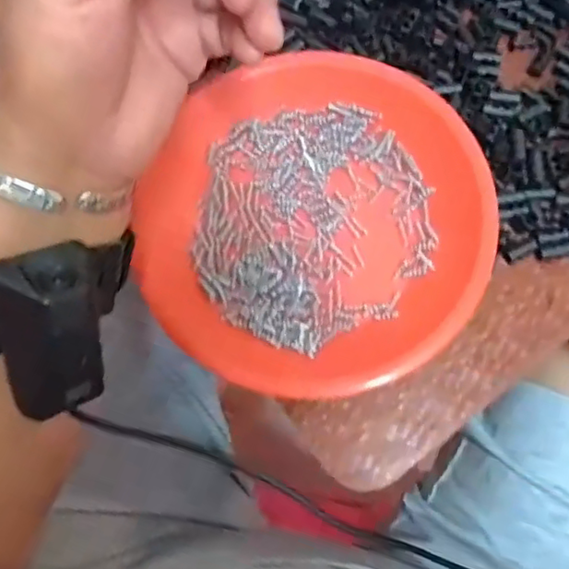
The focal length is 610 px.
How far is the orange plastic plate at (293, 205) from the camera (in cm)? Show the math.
Edge pixels: (132, 226), (499, 226)
Physical size ≈ 20.7 cm
Size in the image = 499 - 132 = 367 px
Distance = focal length * physical size / size in the image = 610 * 20.7 / 367 = 34.4 cm
